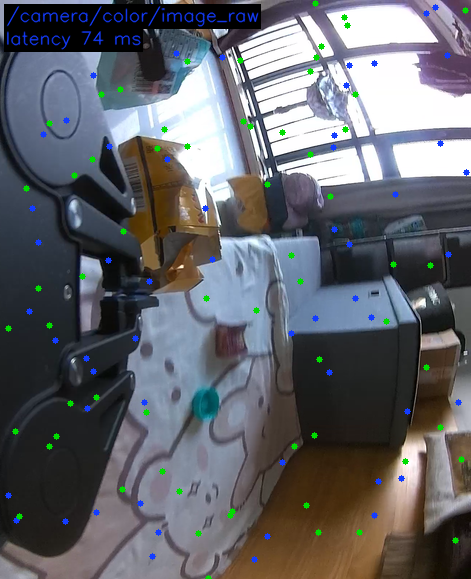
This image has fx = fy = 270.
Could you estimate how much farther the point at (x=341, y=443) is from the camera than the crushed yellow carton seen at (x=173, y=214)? The depth of the point at (x=341, y=443) minus the depth of the crushed yellow carton seen at (x=173, y=214) comes out to 50.2cm.
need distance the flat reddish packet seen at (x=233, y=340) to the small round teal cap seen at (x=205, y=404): The straight-line distance between the flat reddish packet seen at (x=233, y=340) and the small round teal cap seen at (x=205, y=404) is 11.1cm.
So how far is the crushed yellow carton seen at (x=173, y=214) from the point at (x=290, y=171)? The direct distance between the crushed yellow carton seen at (x=173, y=214) and the point at (x=290, y=171) works out to 215.8cm.
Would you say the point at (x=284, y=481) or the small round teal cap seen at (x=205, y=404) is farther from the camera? Between the point at (x=284, y=481) and the small round teal cap seen at (x=205, y=404), the one lying at greater depth is the point at (x=284, y=481).
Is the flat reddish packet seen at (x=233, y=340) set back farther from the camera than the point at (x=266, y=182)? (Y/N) N
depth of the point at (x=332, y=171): Seen from the camera, the point at (x=332, y=171) lies at a depth of 178.5cm.
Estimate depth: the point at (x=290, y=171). The camera is separated from the point at (x=290, y=171) by 197.2cm.
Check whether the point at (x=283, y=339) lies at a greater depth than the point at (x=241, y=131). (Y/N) N
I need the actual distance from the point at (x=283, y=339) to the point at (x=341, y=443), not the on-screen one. The point at (x=341, y=443) lies at a distance from the point at (x=283, y=339) of about 37.7cm.
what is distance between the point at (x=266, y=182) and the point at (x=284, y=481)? The distance of the point at (x=266, y=182) from the point at (x=284, y=481) is about 144.9cm.
